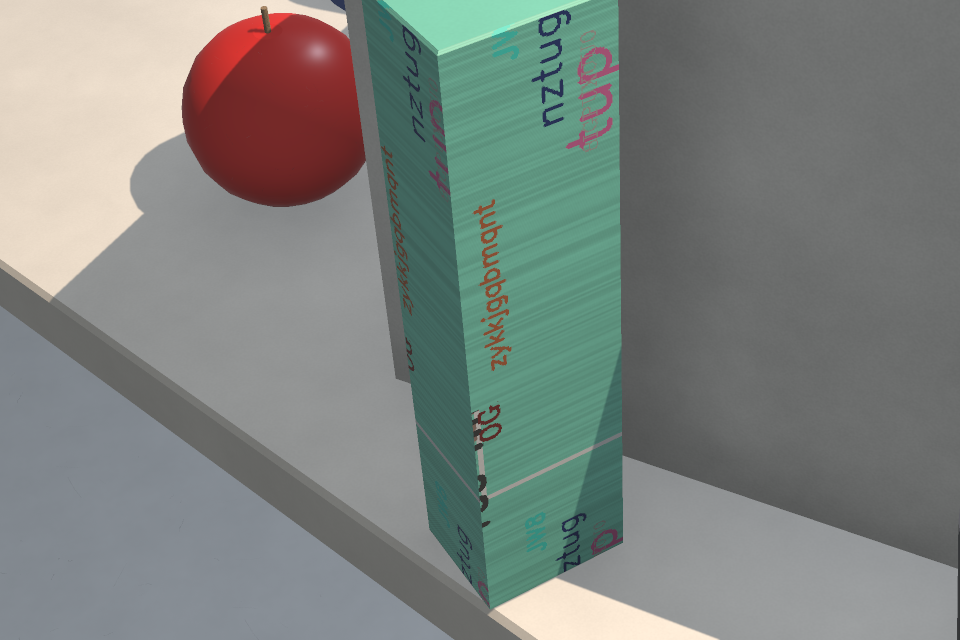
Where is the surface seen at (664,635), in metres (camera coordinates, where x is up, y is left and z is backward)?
(-0.092, -0.054, -0.473)

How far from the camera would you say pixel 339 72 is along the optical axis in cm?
60.2

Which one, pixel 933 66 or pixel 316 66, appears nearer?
pixel 933 66

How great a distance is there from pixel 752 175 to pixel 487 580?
0.141 meters

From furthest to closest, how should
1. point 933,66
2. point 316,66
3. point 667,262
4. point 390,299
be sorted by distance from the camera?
point 316,66 → point 390,299 → point 667,262 → point 933,66

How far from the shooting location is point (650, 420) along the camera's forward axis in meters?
0.510

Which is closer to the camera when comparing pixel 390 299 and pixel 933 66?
pixel 933 66

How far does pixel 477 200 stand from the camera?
0.386m

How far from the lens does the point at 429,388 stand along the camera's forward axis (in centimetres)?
45.2

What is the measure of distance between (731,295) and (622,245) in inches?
1.36

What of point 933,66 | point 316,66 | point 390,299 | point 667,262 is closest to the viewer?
point 933,66

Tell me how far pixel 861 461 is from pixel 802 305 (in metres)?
0.057

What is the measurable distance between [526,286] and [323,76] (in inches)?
8.41

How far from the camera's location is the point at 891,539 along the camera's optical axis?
0.490 meters

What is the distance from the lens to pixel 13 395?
1804 millimetres

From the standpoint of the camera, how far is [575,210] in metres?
0.405

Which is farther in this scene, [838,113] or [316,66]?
[316,66]

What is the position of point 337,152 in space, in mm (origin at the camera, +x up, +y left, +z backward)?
(62, 53, -605)

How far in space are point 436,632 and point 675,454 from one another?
41.05 inches

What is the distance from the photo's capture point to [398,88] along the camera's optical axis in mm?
384

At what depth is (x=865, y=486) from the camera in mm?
482

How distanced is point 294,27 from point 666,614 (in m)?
0.266

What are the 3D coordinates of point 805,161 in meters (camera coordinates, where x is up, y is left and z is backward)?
(0.041, -0.084, -0.419)
